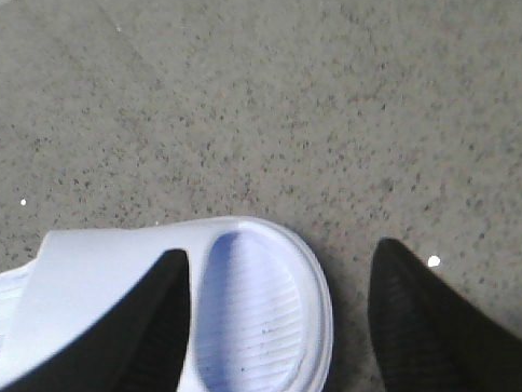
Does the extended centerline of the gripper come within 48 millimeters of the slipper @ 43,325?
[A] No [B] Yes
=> [A]
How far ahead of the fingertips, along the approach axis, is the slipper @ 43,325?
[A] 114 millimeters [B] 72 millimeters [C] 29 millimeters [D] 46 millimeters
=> [B]
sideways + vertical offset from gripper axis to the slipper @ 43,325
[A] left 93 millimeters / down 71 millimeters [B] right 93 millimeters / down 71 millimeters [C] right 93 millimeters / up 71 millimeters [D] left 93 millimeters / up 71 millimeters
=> [A]
